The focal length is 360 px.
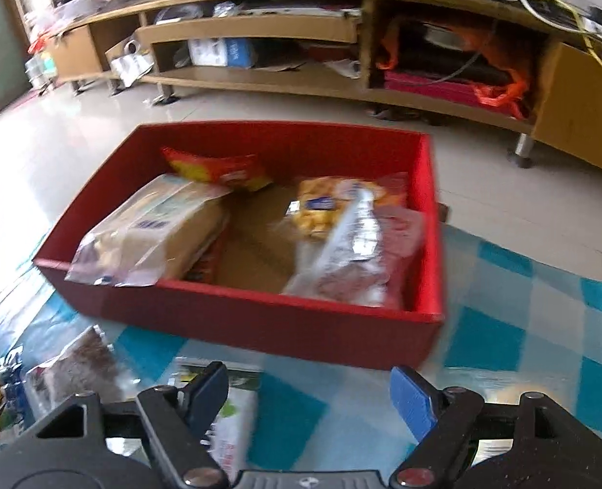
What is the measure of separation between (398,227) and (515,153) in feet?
2.47

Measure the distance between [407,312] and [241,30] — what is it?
864mm

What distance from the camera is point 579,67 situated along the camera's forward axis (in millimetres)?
484

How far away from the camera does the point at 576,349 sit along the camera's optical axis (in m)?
0.21

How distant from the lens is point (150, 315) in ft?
0.76

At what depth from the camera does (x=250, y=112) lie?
3.333ft

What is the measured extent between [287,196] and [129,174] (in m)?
0.16

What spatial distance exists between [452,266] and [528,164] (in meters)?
0.71

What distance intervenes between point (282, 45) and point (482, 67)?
56.7 cm

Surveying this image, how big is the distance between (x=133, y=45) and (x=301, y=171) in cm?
118.0

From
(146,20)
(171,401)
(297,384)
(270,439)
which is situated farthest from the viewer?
(146,20)

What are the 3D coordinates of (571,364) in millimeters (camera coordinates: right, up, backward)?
(205, -84, -207)

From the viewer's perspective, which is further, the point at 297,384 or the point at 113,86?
the point at 113,86

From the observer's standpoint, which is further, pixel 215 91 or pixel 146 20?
pixel 215 91

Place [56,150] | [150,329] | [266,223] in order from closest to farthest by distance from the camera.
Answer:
[150,329] < [266,223] < [56,150]

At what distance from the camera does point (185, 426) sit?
0.07 meters

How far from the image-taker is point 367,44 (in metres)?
0.72

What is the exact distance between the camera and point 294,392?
218 mm

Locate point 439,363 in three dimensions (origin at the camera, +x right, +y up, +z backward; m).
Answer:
(0.094, -0.078, -0.223)

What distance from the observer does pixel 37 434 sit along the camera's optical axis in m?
0.06

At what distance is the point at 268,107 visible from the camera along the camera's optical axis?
102.2cm

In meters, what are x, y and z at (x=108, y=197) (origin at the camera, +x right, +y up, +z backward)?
(-0.176, 0.047, -0.299)

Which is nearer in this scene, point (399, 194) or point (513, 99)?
point (399, 194)
